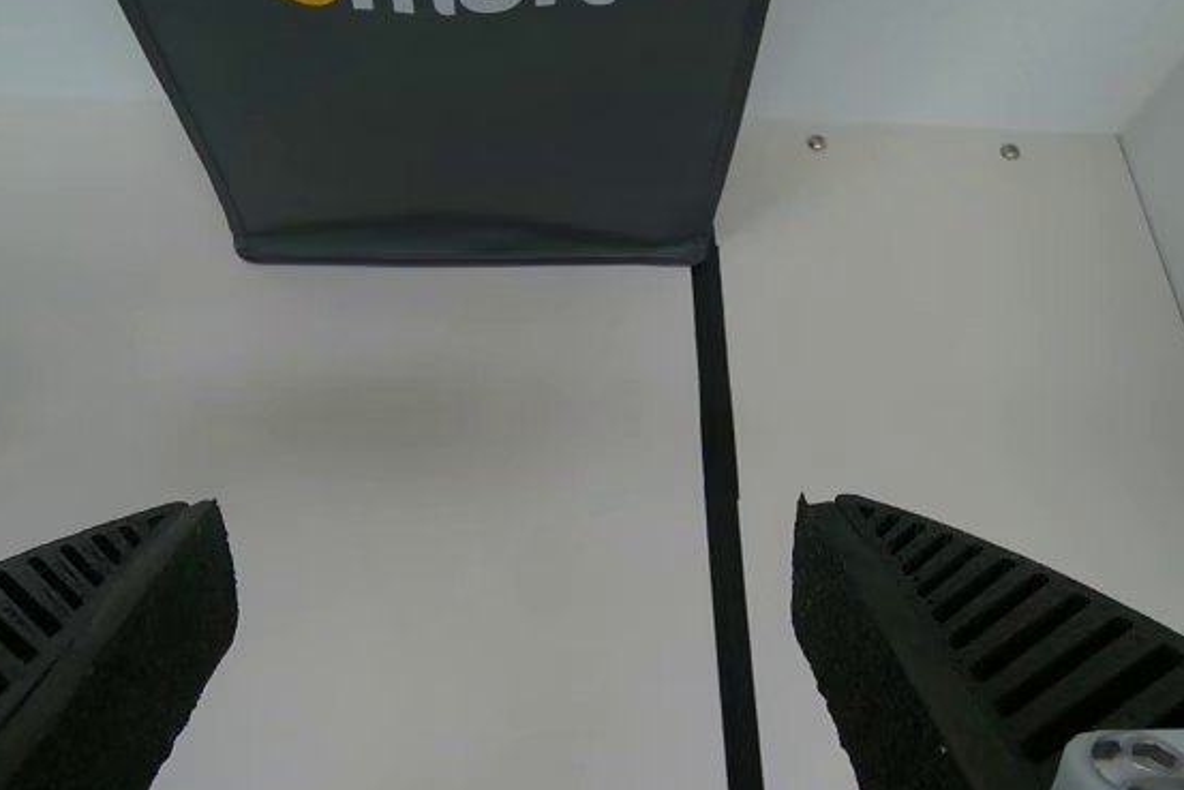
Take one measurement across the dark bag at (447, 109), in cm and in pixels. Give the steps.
Physical span ≈ 28.8 cm
Endpoints: (176, 109), (741, 109)
Span in pixels = 741 − 176 = 565 px
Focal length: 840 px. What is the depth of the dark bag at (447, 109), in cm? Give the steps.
Distance from the camera = focal length × physical span ÷ span in pixels = 840 × 28.8 ÷ 565 = 42.8 cm
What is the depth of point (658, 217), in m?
0.502
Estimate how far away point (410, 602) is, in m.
0.436
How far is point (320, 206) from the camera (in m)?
0.485
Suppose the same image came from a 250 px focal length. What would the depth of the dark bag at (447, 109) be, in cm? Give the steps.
Distance from the camera = focal length × physical span ÷ span in pixels = 250 × 28.8 ÷ 565 = 12.7 cm
